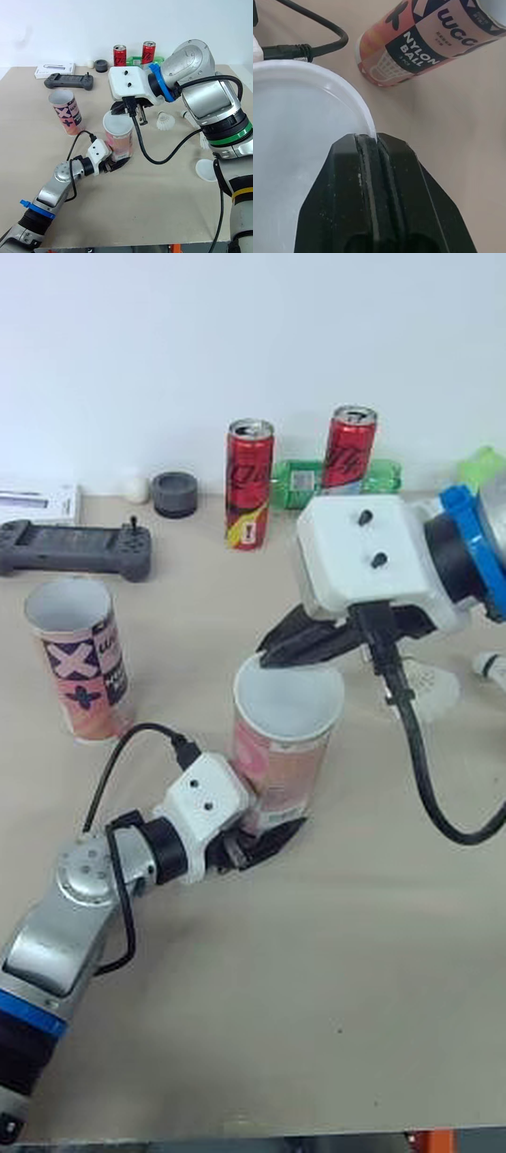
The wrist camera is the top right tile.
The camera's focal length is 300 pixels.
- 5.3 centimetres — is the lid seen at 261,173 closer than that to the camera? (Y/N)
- N.
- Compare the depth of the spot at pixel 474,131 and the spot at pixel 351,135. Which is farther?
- The spot at pixel 474,131.
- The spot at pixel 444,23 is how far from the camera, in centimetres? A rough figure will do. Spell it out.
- Twenty-two centimetres.
